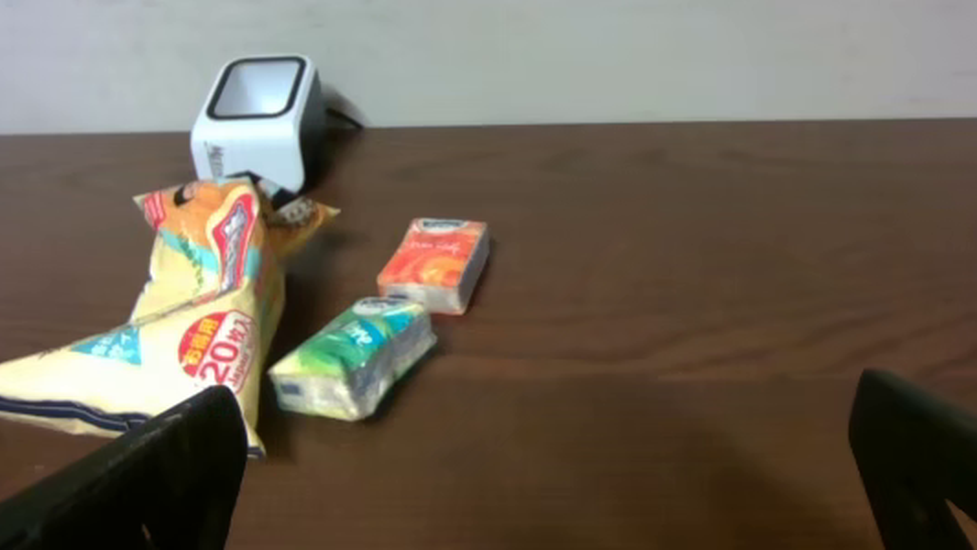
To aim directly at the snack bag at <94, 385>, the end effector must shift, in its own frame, down.
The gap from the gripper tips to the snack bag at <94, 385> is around 10.1 in.
